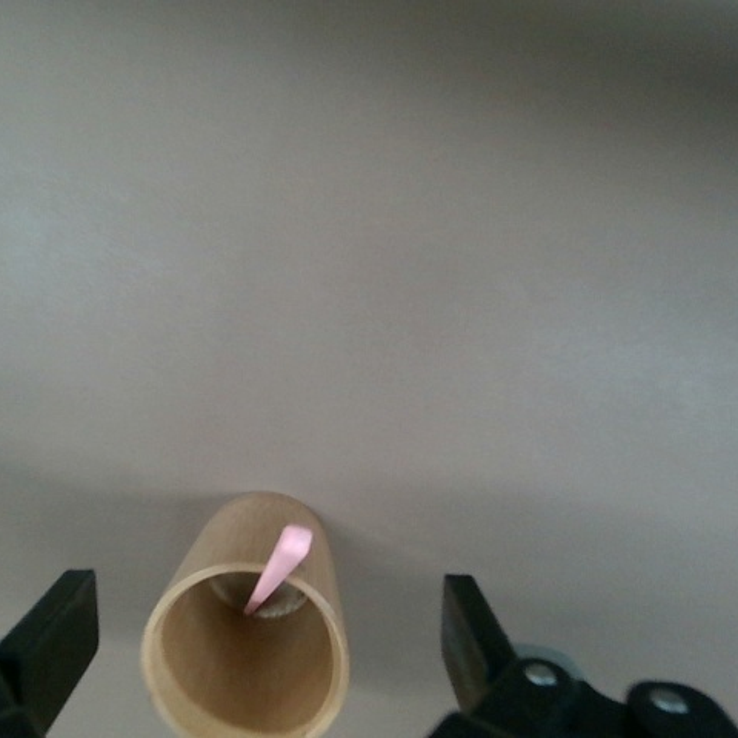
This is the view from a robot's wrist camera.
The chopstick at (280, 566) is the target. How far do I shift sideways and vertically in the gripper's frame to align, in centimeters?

Go 0.2 cm left and 2.2 cm down.

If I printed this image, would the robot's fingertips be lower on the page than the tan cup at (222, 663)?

No.

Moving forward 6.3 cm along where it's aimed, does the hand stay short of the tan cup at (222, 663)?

Yes

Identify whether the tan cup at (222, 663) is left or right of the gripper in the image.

I'm going with left.

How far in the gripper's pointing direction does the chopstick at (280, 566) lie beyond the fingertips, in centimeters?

Close to 6.1 cm.

